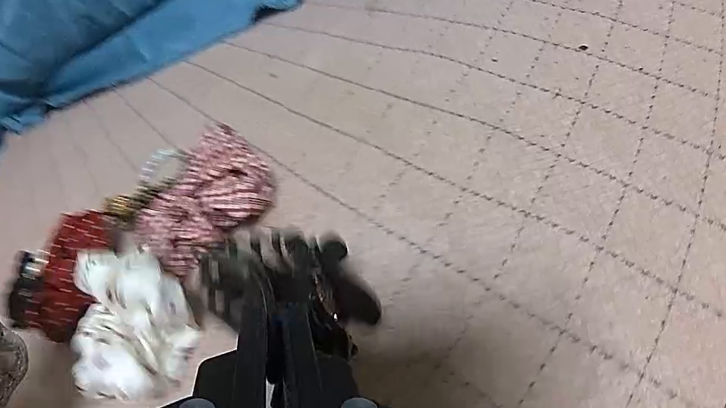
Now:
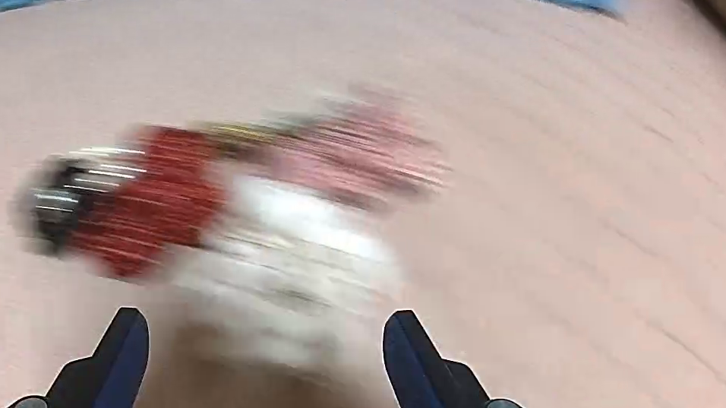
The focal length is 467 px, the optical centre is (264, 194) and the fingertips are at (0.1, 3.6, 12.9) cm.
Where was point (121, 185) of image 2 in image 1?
[42, 270]
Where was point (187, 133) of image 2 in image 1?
[85, 215]
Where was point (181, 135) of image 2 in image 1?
[79, 218]
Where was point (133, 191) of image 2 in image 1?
[50, 273]
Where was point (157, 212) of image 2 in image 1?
[62, 287]
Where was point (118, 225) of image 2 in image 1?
[47, 302]
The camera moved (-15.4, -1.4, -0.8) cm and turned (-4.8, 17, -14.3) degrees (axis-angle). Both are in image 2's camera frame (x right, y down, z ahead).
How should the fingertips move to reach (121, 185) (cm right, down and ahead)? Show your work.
Same point in image 1: (42, 270)
Lens distortion: too large to triangulate
Depth by eye ≈ 24.0 cm
Right of the camera ≈ -7.6 cm
Down from the camera ≈ -0.5 cm
From the fingertips = (right, down, depth) − fingertips = (-7.6, -0.5, 24.0) − (0.1, 3.6, 12.9) = (-7.7, -4.1, 11.1) cm
Would the fingertips close on that exact spot? no
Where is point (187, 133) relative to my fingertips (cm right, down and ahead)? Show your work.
Same point in image 1: (85, 215)
Lens distortion: small
Corrected for the turn = (85, 215) rotated by (4.8, -17, 14.3) degrees = (-94, 103)
Shift in x = -94 − 187 = -281 px
Pixels from centre = -94 − 264 = -358 px
Depth = (focal length × move right − pixels from centre × move ahead) / shift = (467 × (-15.4) − (-358) × (-0.8)) / (-281) = (-7191.8 − 286.4) / (-281) = -7478.2 / (-281) = 26.6 cm
Right of the camera = (x − centre x) × depth / focal length = (187 − 264) × 26.6 / 467 = -4.4 cm
Down from the camera = (y − centre y) × depth / focal length = (133 − 194) × 26.6 / 467 = -3.5 cm
From the fingertips = (right, down, depth) − fingertips = (-4.4, -3.5, 26.6) − (0.1, 3.6, 12.9) = (-4.5, -7.1, 13.7) cm
Would the fingertips close on that exact spot? no
